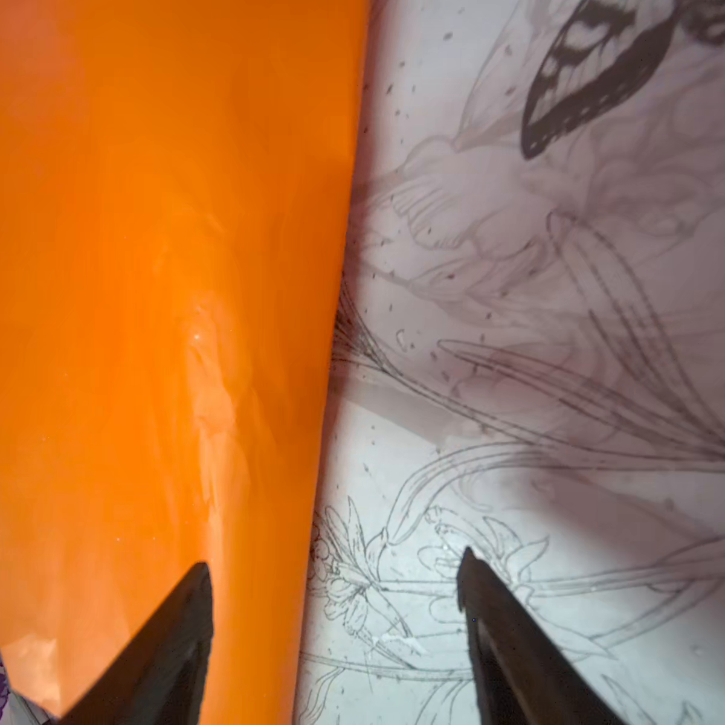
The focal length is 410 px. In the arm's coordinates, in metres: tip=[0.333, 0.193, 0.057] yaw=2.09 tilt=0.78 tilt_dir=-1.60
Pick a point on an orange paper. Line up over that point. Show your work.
Orange paper: at (114, 152)
Where the gripper would land: (424, 512)
Gap right in the picture ≈ -0.093 m
Gap up in the picture ≈ 0.111 m
Picture right, in the arm's axes = (cos(yaw), sin(yaw)) = (cos(2.09), sin(2.09)) = (-0.496, 0.868)
Picture up, in the arm's axes = (-sin(yaw), cos(yaw)) = (-0.868, -0.496)
Move = gap right × picture right + gap up × picture up = -0.093 × (-0.496, 0.868) + 0.111 × (-0.868, -0.496) = (-0.050, -0.136) m
Goal = tip + move = (0.333, 0.193) + (-0.050, -0.136) = (0.283, 0.057) m
Distance to move = √((-0.050)² + (-0.136)²) = 0.145 m
Lined up to begin with (within 0.02 m)? 0.145 ≥ 0.02, so no
